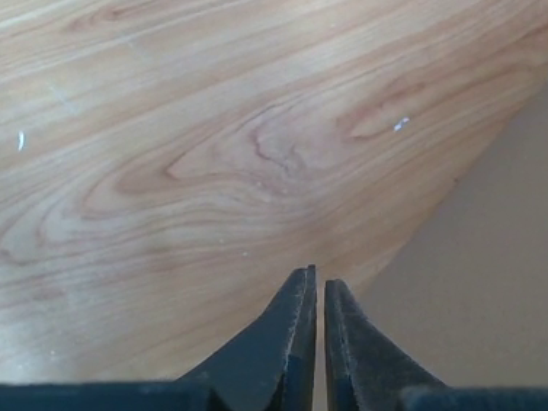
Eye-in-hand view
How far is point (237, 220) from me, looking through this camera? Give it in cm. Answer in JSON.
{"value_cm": 25.3}
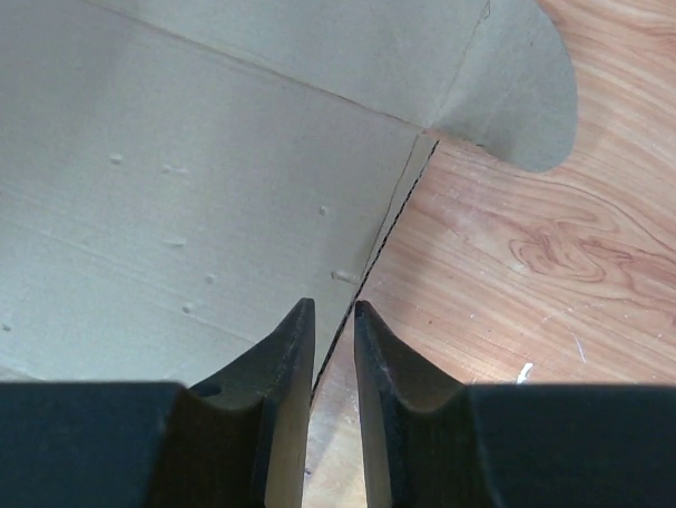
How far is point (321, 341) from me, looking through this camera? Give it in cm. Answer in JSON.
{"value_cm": 22.9}
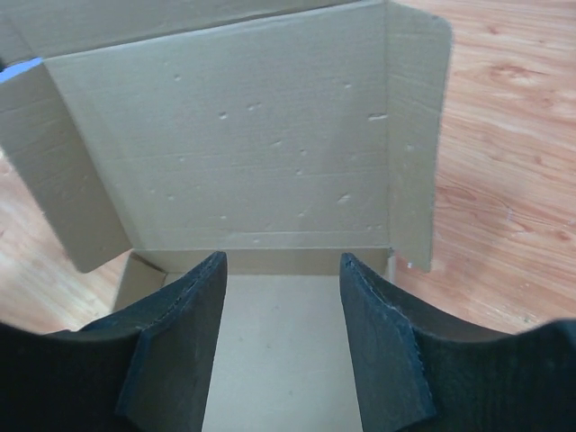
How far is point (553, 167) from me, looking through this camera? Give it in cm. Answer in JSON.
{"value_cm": 34.9}
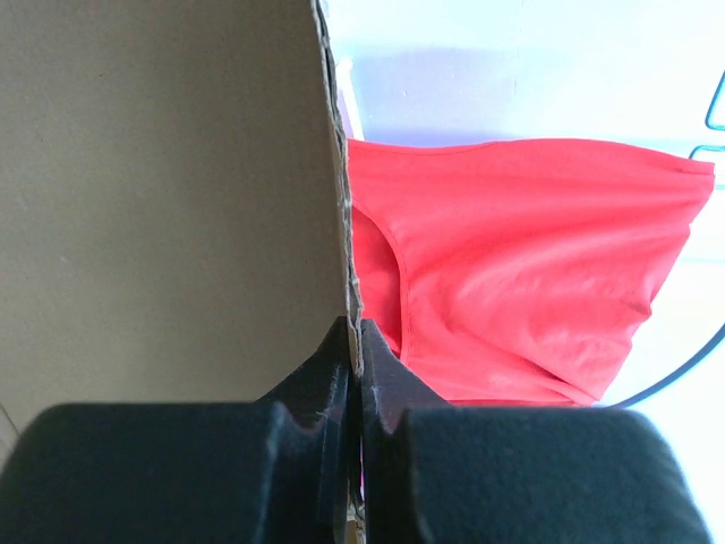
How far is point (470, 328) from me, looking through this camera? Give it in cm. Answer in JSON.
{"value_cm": 50.5}
